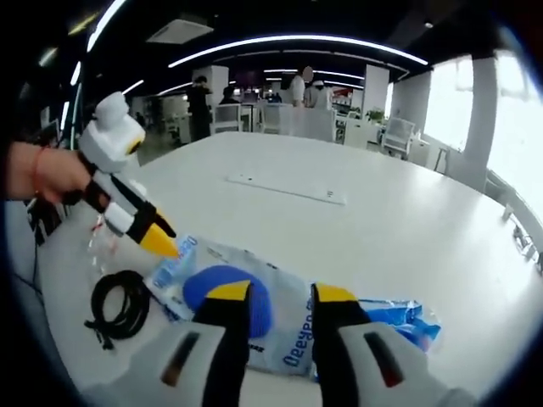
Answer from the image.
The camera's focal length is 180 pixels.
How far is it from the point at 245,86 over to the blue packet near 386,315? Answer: approximately 12.5 feet
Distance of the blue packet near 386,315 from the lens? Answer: approximately 0.5 feet
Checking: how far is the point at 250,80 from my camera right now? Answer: approximately 9.3 feet
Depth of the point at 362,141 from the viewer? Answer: approximately 8.4 feet
